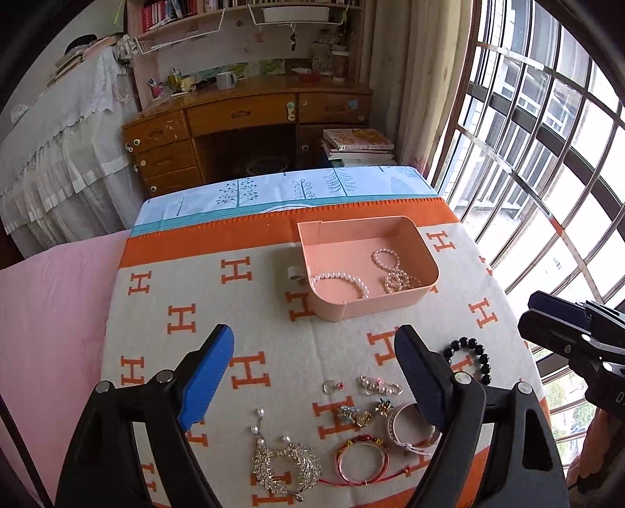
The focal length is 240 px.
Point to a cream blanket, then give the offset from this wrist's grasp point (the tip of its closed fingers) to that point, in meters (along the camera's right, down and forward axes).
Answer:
[274, 313], offset (-0.048, 0.027, 0.174)

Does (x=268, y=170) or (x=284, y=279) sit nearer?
(x=284, y=279)

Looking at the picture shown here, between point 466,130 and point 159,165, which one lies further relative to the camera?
point 159,165

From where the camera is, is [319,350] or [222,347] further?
[319,350]

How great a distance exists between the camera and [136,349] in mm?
259

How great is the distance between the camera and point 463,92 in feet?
1.932

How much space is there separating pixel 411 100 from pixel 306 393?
862 millimetres

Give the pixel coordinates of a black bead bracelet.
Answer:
(471,358)

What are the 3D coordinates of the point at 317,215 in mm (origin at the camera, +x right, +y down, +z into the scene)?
(11, -86, 412)

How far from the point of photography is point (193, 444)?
196mm

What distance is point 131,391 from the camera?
6.0 centimetres

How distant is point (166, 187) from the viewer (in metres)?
1.065

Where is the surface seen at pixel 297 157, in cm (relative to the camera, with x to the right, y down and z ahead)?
(-6.9, -53.1, 110.1)

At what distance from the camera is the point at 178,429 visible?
0.162 ft

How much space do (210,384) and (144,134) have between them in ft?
4.018

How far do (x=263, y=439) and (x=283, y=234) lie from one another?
298 millimetres

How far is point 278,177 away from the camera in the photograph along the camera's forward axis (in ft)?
1.605

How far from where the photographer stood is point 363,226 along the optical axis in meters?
0.355

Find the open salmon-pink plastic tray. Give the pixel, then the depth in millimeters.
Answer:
[428,254], 311 millimeters

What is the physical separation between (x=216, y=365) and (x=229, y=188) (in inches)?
17.55
